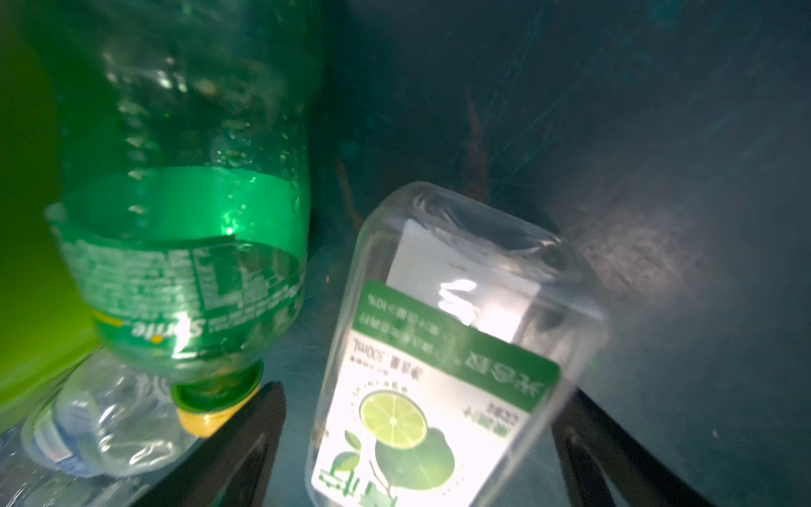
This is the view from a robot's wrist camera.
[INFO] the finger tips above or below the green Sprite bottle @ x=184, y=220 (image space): below
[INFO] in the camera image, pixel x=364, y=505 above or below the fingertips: below
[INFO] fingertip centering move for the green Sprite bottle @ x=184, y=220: 0.052 meters left, then 0.060 meters up
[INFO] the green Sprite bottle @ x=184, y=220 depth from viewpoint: 0.067 meters
